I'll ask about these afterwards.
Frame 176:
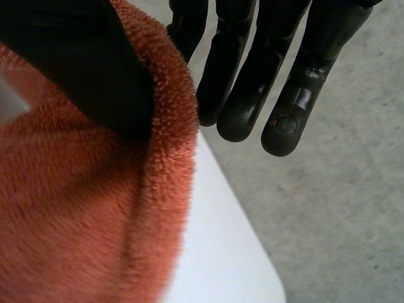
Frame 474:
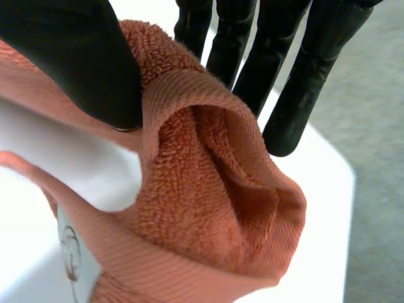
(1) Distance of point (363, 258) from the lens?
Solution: 30.8 in.
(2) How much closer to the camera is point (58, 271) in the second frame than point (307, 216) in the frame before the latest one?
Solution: 16.4 in.
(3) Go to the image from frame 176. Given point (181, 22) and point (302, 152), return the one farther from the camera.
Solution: Point (302, 152).
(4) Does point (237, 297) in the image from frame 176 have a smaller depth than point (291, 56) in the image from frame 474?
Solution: Yes.
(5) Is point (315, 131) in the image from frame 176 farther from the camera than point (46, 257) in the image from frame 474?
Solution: Yes.
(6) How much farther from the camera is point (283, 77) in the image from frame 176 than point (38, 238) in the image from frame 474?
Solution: 14.9 in.
